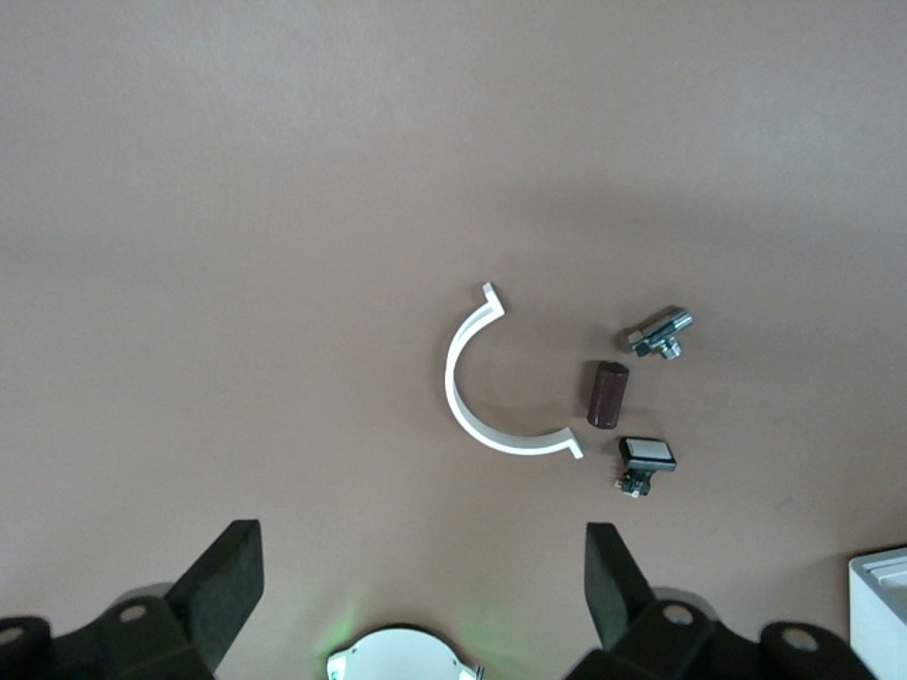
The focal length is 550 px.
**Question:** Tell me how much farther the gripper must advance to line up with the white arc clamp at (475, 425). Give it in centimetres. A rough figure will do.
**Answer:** 38 cm

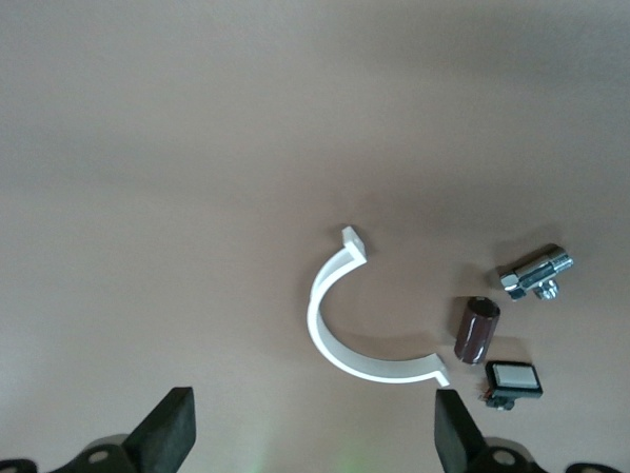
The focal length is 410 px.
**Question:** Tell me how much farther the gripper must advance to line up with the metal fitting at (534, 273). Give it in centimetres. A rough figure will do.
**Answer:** 19 cm

